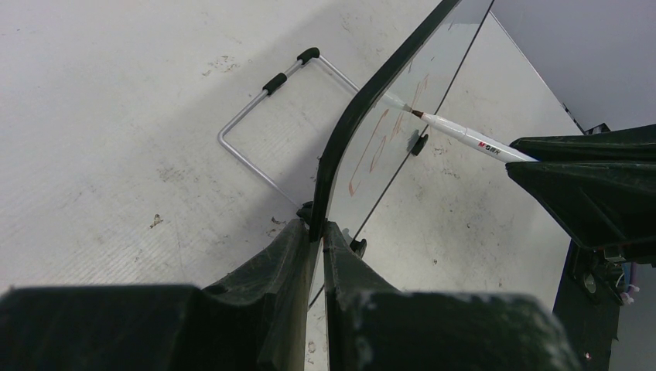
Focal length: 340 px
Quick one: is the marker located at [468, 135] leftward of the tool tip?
no
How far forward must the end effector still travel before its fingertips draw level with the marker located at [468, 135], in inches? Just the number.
3.1
